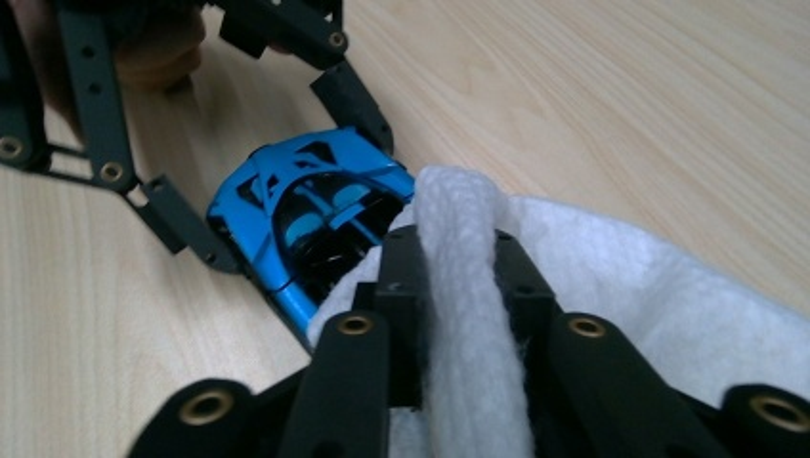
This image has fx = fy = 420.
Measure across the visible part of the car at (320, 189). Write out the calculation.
Real size ≈ 6.6 cm
Endpoints: (251, 272), (364, 138)
Size in pixels = √((364 − 251)² + (272 − 138)²) = 175 px
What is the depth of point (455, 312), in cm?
7.9
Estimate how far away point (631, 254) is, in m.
0.131
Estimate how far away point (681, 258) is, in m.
0.132
